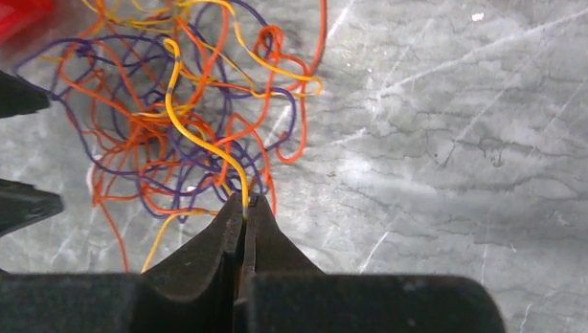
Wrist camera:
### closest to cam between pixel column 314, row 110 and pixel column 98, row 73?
pixel column 314, row 110

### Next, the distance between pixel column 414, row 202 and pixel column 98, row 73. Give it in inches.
8.2

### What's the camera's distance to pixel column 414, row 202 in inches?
7.8

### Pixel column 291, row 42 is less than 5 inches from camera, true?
no

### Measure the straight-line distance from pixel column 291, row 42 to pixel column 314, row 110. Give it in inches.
1.4

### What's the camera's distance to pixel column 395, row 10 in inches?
7.3

